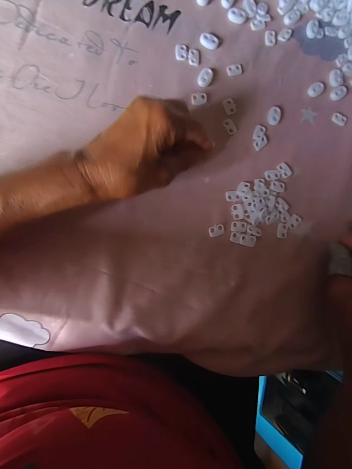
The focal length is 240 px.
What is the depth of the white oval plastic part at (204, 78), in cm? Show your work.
Edges: (205, 68), (205, 87)
Physical span ≈ 2.3 cm
Span in the image = 87 − 68 = 19 px
Depth = focal length × physical span / span in the image = 240 × 2.3 / 19 = 29.1 cm
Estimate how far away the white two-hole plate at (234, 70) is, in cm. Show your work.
Edges: (226, 70), (242, 70)
Physical span ≈ 2.0 cm
Span in the image = 242 − 226 = 16 px
Depth = focal length × physical span / span in the image = 240 × 2.0 / 16 = 30.0 cm
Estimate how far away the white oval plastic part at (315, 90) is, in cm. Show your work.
Edges: (307, 89), (324, 89)
Physical span ≈ 2.1 cm
Span in the image = 324 − 307 = 17 px
Depth = focal length × physical span / span in the image = 240 × 2.1 / 17 = 29.6 cm
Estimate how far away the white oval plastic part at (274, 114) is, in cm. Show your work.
Edges: (274, 106), (274, 125)
Physical span ≈ 2.4 cm
Span in the image = 125 − 106 = 19 px
Depth = focal length × physical span / span in the image = 240 × 2.4 / 19 = 30.3 cm
